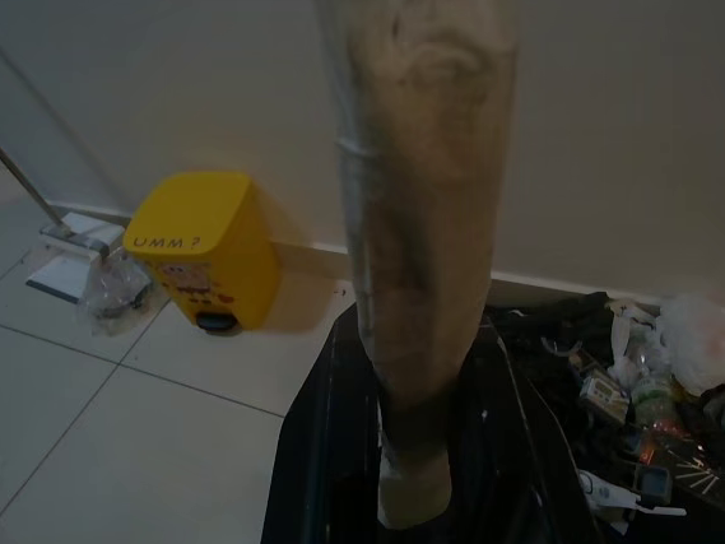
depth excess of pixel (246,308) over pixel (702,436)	31.1 centimeters.
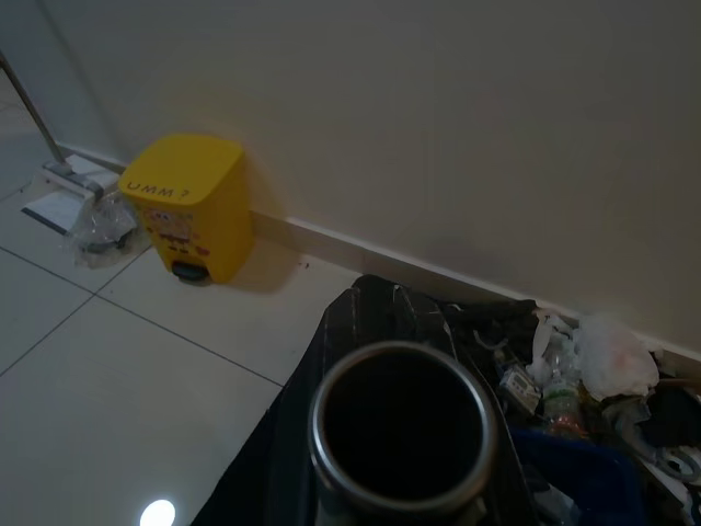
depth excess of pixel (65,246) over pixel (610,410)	39.4 centimeters.
